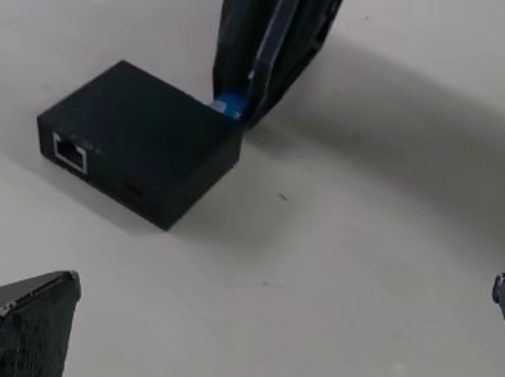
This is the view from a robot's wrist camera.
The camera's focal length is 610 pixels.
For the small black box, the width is 5.7 centimetres.
